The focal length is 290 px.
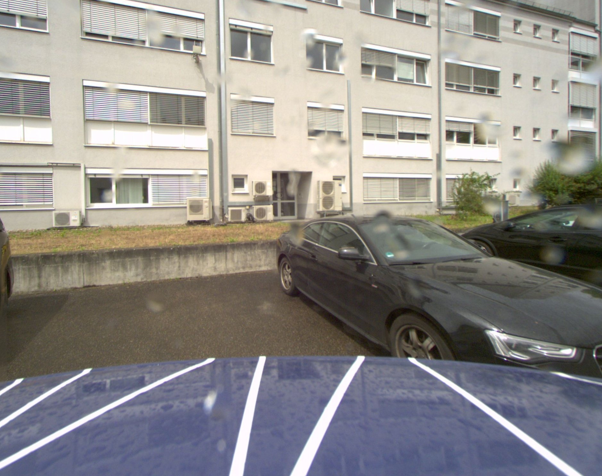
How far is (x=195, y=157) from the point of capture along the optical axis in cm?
1055

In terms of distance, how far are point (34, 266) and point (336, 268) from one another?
17.1 feet

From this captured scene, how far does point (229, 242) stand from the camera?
7202 millimetres

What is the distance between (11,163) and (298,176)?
36.1 feet

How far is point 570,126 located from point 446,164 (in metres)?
10.9

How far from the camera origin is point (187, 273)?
581 cm

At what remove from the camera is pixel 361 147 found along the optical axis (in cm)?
1380

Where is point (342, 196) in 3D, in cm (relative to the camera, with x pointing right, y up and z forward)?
(180, 192, 1364)

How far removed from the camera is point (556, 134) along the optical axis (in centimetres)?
2009

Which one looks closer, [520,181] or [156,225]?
[156,225]

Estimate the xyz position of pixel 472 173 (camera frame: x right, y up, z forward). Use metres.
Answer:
(9.15, 3.56, 17.04)

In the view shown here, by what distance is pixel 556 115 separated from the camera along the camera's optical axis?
19667mm

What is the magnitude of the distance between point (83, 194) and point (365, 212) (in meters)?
11.7

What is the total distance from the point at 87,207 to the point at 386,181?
12.9m

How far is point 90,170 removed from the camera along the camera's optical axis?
915cm

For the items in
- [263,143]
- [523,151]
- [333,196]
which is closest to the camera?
[263,143]

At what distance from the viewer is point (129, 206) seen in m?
10.1

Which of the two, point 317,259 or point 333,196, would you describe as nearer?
point 317,259

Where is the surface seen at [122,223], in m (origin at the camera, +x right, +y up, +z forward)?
(-6.49, 0.52, 9.77)

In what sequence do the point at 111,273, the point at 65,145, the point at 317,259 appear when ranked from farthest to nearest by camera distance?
the point at 65,145 > the point at 111,273 > the point at 317,259

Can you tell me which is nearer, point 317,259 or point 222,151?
point 317,259

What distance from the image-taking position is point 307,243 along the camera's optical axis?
478 cm

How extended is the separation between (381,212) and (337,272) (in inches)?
473
